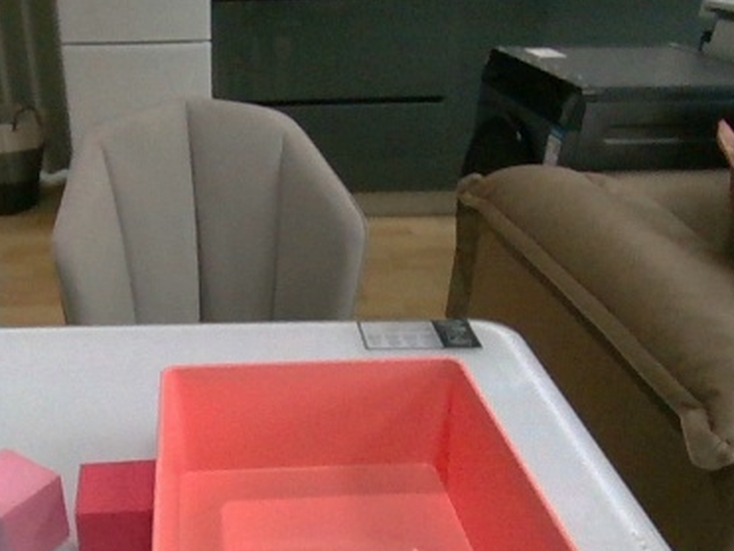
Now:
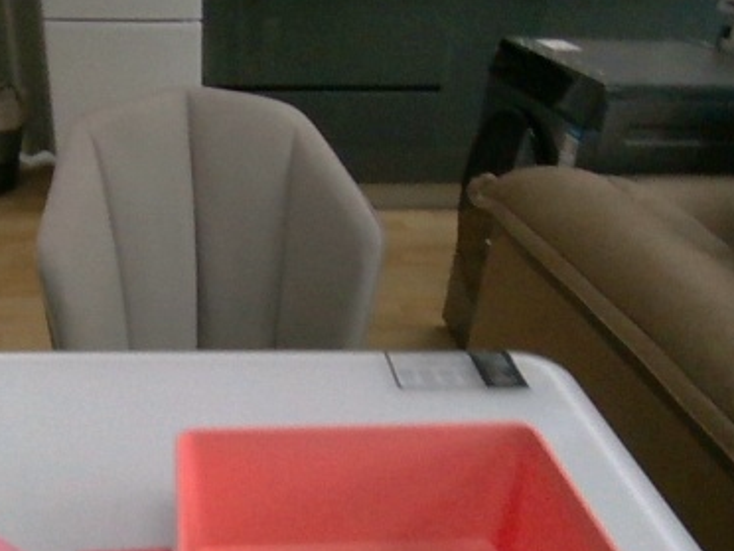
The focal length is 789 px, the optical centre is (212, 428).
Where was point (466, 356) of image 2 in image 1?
[429, 323]
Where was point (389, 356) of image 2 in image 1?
[361, 324]
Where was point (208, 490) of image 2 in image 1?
[190, 419]
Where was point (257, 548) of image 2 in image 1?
[234, 471]
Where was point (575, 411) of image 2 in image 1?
[522, 367]
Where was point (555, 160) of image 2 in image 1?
[539, 160]
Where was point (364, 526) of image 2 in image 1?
[323, 451]
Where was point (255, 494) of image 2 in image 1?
[229, 423]
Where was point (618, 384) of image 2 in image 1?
[589, 359]
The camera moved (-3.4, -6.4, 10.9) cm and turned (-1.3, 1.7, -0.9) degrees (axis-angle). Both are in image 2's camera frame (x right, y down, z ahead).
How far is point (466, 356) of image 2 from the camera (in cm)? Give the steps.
Match in image 1: (429, 323)
Lens distortion: small
Corrected for the turn = (429, 323) rotated by (1.3, -1.7, 0.9) degrees = (406, 309)
Parallax in x = 406 - 466 = -60 px
Pixels from centre = 406 - 212 = 194 px
Depth = (focal length × move right - pixels from centre × move ahead) / parallax = (789 × (-3.4) - 194 × 10.9) / (-60) = (-2682.6 - 2114.6) / (-60) = -4797.2 / (-60) = 80.0 cm
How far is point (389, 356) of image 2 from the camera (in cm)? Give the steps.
Match in image 1: (361, 324)
Lens distortion: small
Corrected for the turn = (361, 324) rotated by (1.3, -1.7, 0.9) degrees = (339, 308)
Parallax in x = 339 - 389 = -50 px
Pixels from centre = 339 - 212 = 127 px
Depth = (focal length × move right - pixels from centre × move ahead) / parallax = (789 × (-3.4) - 127 × 10.9) / (-50) = (-2682.6 - 1384.3) / (-50) = -4066.9 / (-50) = 81.3 cm
